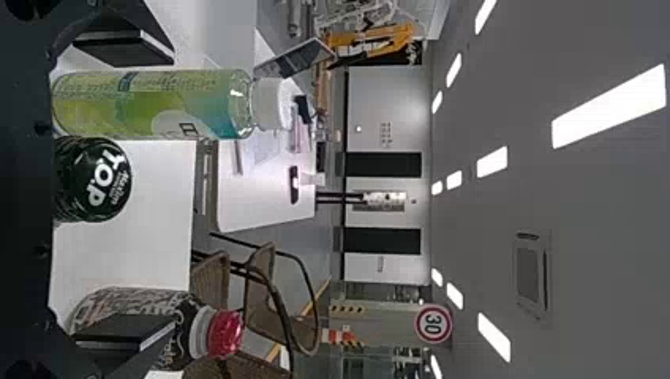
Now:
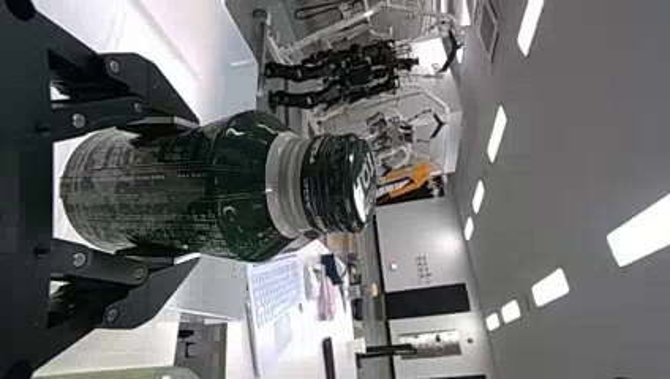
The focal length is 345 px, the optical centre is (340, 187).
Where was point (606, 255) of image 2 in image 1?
[546, 137]
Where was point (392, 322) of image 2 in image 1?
[349, 179]
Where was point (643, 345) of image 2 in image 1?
[546, 210]
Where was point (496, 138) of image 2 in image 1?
[489, 6]
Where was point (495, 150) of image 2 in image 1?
[483, 20]
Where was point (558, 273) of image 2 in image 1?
[502, 151]
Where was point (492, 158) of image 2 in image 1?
[478, 29]
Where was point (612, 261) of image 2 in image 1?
[549, 143]
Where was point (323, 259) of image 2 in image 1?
[296, 99]
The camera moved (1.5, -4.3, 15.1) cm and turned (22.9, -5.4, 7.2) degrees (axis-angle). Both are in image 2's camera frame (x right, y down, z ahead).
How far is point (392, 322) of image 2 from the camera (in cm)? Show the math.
Same point in image 1: (349, 179)
Lens distortion: small
Corrected for the turn = (349, 179) rotated by (-22.9, 5.4, -7.2) degrees = (392, 320)
Shift in y = 320 - 322 = -2 px, too small to triangulate
Depth ≈ 906.8 cm
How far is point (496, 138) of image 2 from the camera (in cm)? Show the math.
Same point in image 1: (489, 6)
Lens distortion: small
Corrected for the turn = (489, 6) rotated by (-22.9, 5.4, -7.2) degrees = (494, 137)
Shift in x = 494 - 496 = -2 px, too small to triangulate
Depth ≈ 545.7 cm
